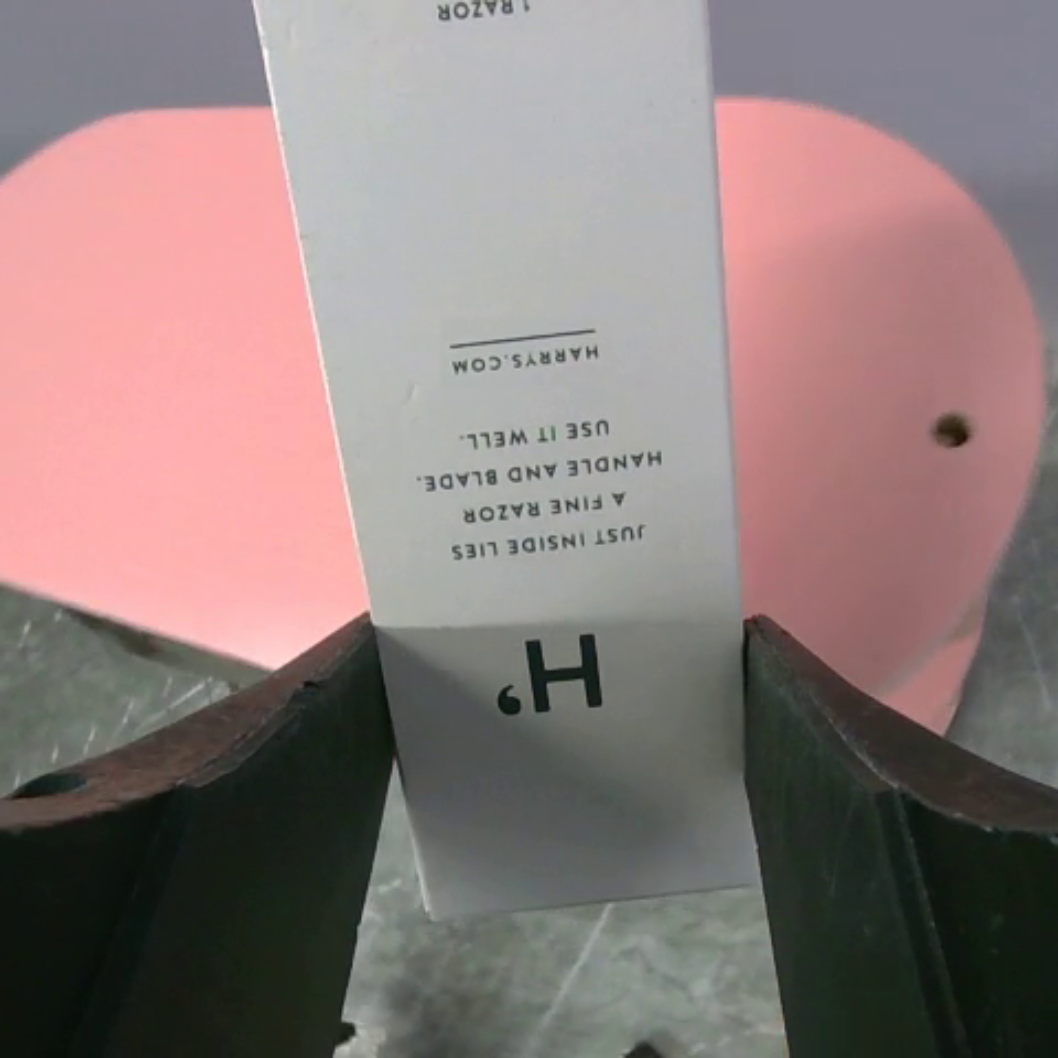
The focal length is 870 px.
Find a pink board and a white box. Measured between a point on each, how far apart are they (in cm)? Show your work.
Pink board: pixel (104, 441), depth ≈ 26.7 cm
White box: pixel (505, 186), depth ≈ 11.2 cm
Difference in the image plane ≈ 14.2 cm
Depth difference = 26.7 − 11.2 = 15.5 cm
Total distance = √(difference in the image plane² + depth difference²) = √(14.2² + 15.5²) = 21.0 cm
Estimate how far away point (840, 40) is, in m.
0.375
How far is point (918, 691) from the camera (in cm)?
31.8
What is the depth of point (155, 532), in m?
0.248
